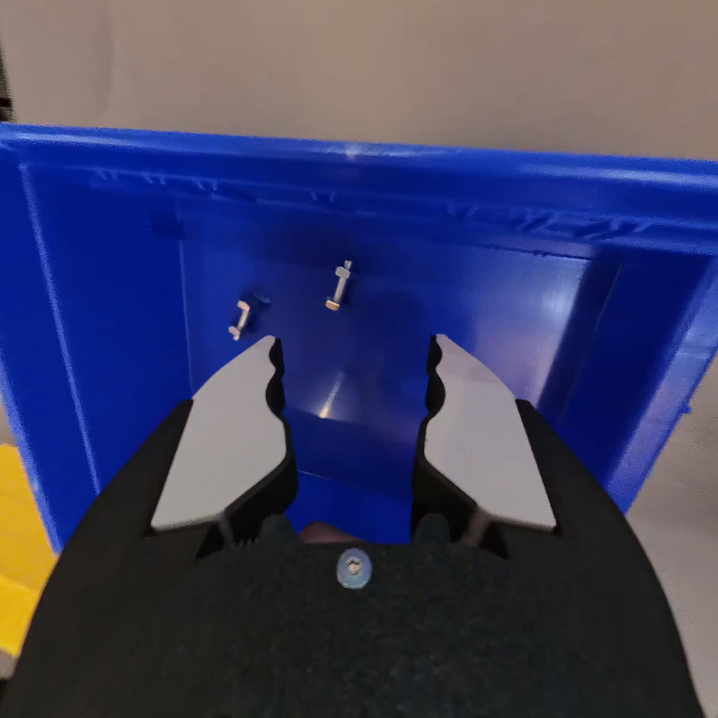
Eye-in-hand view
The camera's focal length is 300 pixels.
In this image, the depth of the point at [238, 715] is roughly 3.6 cm.
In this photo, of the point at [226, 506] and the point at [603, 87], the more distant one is the point at [603, 87].
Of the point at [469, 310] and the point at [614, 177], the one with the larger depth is the point at [469, 310].
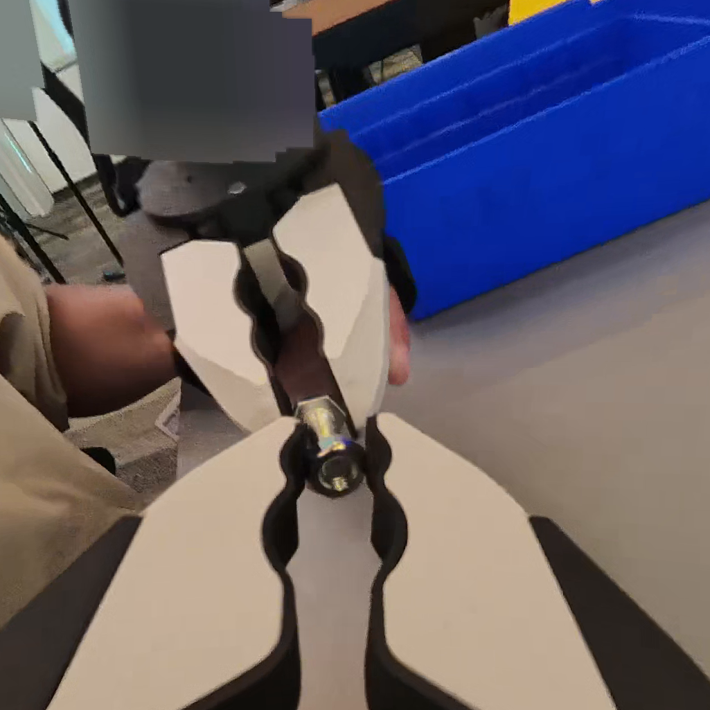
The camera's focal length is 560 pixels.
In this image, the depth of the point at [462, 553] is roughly 8.3 cm.
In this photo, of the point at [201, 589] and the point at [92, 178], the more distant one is the point at [92, 178].
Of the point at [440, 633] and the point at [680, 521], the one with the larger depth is the point at [680, 521].
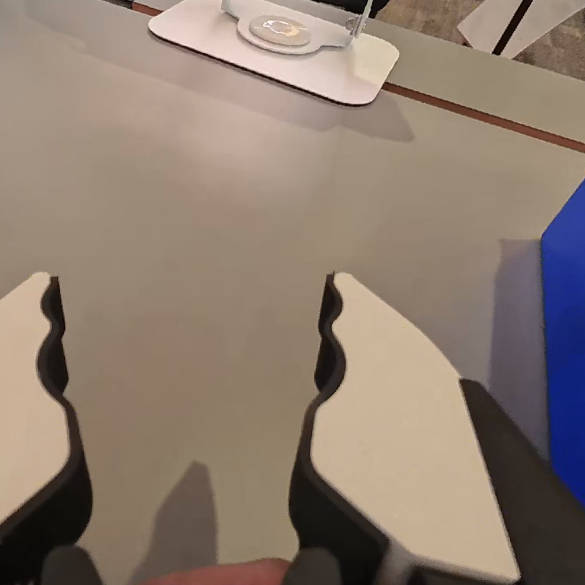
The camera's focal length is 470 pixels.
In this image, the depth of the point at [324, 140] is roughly 38.4 cm.
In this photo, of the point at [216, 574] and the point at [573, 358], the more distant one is the point at [573, 358].
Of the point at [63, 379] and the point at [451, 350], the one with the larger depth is the point at [451, 350].
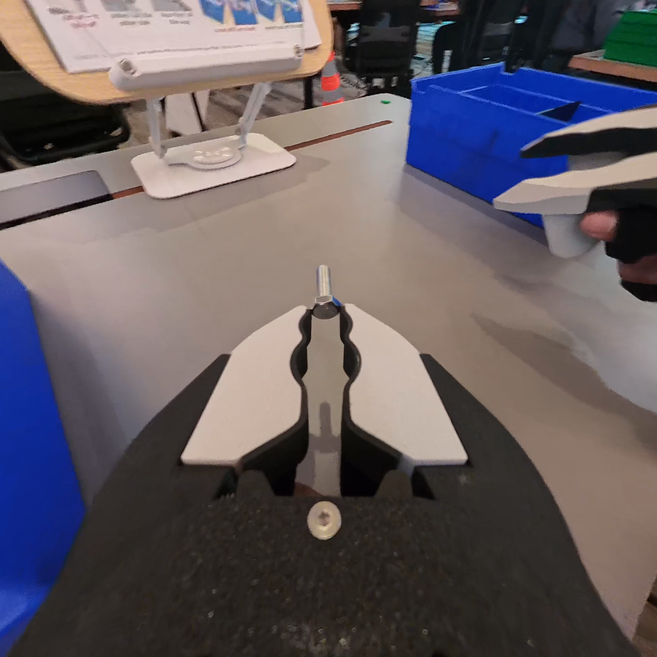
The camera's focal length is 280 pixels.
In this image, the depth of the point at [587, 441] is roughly 18.4 cm.
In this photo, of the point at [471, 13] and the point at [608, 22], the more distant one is the point at [471, 13].
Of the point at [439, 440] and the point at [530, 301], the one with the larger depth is the point at [530, 301].
